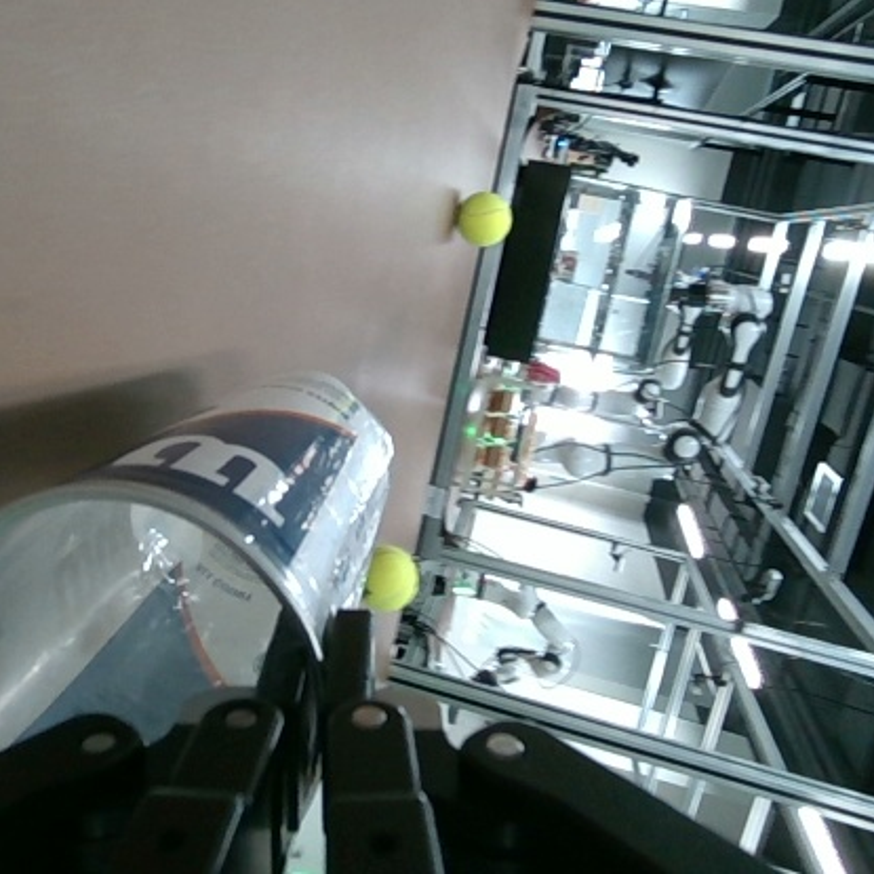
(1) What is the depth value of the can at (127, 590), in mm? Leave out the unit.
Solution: 195
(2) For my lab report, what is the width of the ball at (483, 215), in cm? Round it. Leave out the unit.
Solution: 6
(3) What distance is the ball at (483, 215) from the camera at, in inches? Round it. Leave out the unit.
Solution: 39
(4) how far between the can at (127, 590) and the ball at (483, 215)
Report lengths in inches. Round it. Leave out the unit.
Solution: 34
